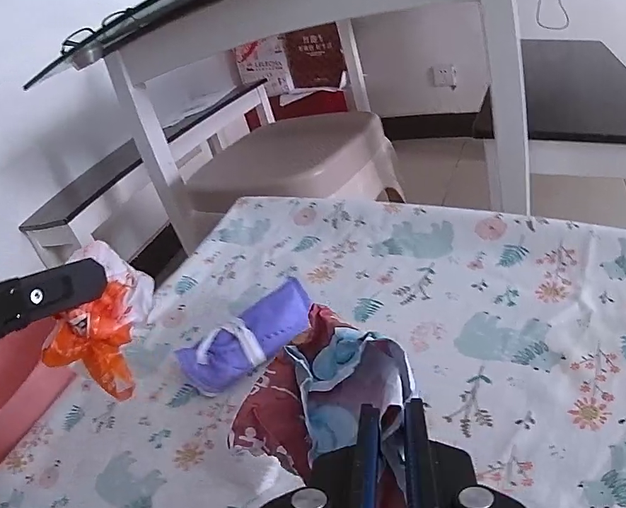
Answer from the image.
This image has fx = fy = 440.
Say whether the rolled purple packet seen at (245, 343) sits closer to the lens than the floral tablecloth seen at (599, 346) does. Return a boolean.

False

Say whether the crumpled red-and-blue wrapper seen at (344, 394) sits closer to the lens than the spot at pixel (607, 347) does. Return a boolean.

True

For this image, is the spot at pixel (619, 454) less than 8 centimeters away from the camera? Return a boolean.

False

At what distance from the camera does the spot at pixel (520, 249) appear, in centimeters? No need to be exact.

About 29 centimeters.

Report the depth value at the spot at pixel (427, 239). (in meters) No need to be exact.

About 0.33 meters.

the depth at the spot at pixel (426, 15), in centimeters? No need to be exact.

About 147 centimeters.

